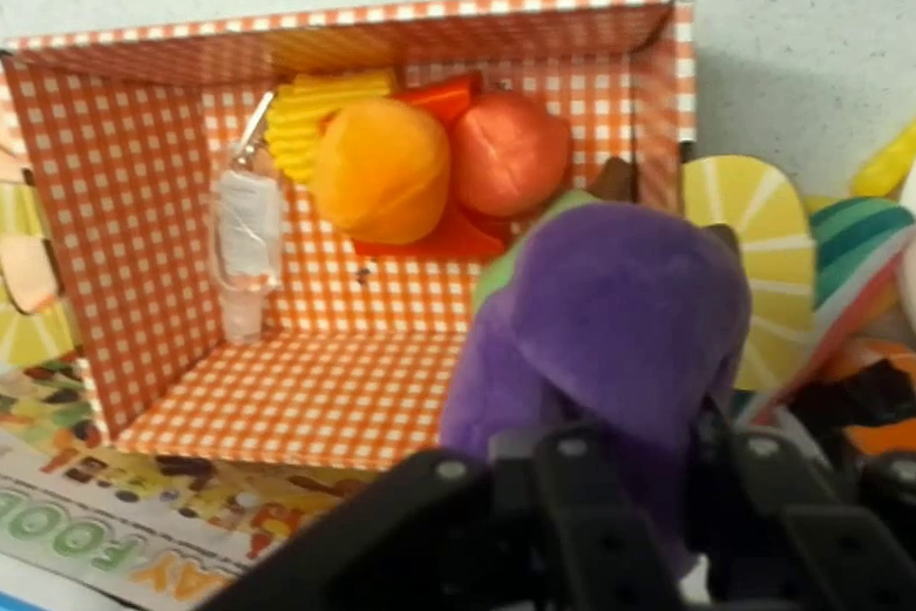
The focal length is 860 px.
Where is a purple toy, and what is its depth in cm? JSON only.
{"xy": [606, 334], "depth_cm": 14.8}
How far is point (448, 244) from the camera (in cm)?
36.7
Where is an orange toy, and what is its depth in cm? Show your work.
Position in the image: (378, 184)
Edge pixels: (367, 241), (399, 102)
Apparent span = √((399 - 367)² + (241 - 102)²) = 143 px
Physical span ≈ 5.4 cm
Distance from the camera = focal length × physical span / apparent span = 860 × 5.4 / 143 = 32.5 cm
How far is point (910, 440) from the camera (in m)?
0.332
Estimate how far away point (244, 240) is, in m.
0.425
